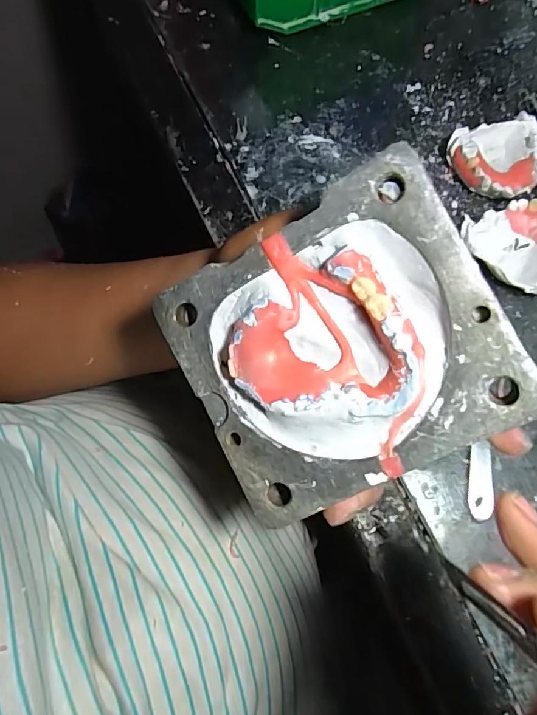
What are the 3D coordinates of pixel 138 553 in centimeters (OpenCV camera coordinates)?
(-6.9, 10.5, 26.5)

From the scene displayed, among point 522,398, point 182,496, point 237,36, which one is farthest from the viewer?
point 237,36

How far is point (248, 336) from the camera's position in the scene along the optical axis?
0.200m

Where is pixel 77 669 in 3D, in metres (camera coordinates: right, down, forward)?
(-0.086, 0.140, 0.226)

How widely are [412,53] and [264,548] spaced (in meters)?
0.383

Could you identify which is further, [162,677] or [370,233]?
[162,677]

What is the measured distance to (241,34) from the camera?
37.0 centimetres

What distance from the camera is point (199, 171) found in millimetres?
339

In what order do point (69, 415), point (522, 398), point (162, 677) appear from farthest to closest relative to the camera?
1. point (69, 415)
2. point (162, 677)
3. point (522, 398)

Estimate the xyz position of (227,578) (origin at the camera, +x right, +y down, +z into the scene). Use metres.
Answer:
(-0.023, 0.124, 0.277)

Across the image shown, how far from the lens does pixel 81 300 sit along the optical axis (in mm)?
311

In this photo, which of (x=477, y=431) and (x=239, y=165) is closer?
(x=477, y=431)

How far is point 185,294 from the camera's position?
0.212 meters

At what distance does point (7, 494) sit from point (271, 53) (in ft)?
1.163

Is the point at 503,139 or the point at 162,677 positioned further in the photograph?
the point at 503,139

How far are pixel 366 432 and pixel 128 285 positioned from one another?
7.03 inches

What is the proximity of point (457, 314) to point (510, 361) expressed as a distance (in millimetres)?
25

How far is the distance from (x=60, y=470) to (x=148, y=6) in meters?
0.366

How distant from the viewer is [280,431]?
208 mm

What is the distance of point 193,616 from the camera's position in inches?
10.18

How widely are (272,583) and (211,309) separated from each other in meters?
0.177

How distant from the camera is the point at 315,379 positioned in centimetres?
20.1

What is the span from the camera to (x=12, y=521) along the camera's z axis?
237 mm
